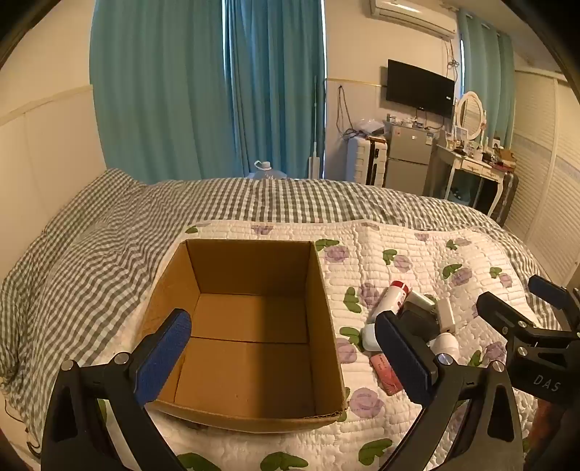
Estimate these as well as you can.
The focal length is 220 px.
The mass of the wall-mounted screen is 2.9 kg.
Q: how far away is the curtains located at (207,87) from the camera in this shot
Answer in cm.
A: about 137.3cm
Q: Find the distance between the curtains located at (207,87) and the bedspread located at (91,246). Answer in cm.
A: about 158.5cm
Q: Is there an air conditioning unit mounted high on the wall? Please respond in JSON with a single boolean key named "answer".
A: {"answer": true}
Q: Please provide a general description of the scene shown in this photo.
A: The photo shows a bedroom in which black robotic grippers reach over a bed covered with a floral quilt and checked fabric. An open, empty cardboard box lies on the bed beside a cluster of small items. Teal curtains, a wall-mounted screen and a white dressing table with a mirror are visible in the background.
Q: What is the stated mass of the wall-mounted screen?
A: 2.9 kg
